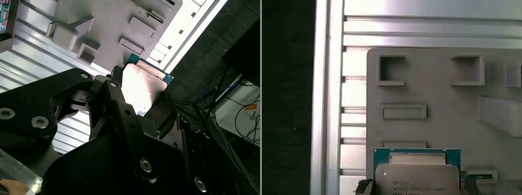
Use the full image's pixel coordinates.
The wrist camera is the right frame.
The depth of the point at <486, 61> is 15.2 in.
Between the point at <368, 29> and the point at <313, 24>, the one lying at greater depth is the point at <313, 24>.
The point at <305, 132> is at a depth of 48.4 in.
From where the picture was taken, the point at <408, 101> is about 15.3 in away.
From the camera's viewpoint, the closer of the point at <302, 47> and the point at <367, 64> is the point at <367, 64>.
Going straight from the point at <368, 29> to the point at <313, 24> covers 34.6 in.
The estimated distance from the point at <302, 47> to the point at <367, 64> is 35.4 in.
